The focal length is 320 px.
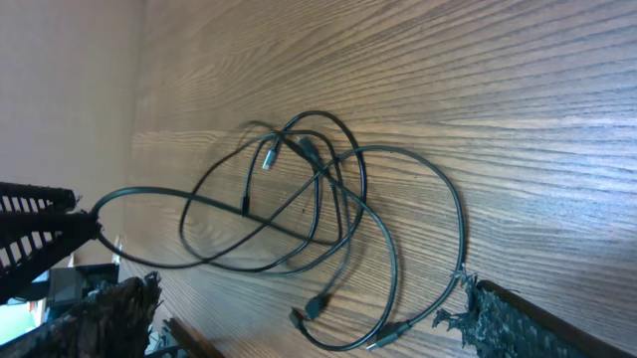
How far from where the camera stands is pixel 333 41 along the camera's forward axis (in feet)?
1.197

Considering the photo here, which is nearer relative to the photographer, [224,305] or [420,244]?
[420,244]

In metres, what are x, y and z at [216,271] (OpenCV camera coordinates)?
(-0.160, 0.153, 0.519)

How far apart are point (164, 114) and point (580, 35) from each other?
742 mm

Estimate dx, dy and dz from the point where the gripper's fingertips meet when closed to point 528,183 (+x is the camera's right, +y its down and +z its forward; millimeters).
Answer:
(147, -31, 127)

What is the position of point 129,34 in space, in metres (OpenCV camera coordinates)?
(-0.516, -0.397, 0.888)

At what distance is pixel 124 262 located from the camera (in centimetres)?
88.8

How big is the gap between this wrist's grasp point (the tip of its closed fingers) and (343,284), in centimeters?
25.0

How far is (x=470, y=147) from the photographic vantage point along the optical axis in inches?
9.87

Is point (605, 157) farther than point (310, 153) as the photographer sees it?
No

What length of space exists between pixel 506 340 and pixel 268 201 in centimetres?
37.1

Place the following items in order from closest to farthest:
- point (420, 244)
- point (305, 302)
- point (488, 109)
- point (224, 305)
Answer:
point (488, 109) → point (420, 244) → point (305, 302) → point (224, 305)

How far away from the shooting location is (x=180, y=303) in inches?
23.89

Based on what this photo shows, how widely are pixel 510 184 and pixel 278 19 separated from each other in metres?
0.364

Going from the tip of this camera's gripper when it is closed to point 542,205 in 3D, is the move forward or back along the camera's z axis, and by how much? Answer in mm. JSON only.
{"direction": "forward", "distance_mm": 120}

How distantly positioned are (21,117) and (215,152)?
576 mm

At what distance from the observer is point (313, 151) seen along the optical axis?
1.228 feet

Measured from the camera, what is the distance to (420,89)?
0.933 ft

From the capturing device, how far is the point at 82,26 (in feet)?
2.676

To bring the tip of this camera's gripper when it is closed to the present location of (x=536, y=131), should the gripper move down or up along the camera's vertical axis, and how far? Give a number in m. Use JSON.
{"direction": "up", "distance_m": 0.066}

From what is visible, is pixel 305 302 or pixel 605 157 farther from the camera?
pixel 305 302

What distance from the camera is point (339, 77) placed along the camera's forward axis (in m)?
0.355

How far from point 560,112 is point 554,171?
3.9 cm

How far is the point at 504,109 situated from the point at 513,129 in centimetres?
1.7

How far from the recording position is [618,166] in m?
0.189

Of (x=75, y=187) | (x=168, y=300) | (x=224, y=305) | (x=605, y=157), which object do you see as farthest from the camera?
(x=75, y=187)

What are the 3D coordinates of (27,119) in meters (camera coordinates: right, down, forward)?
(-0.689, -0.137, 0.764)
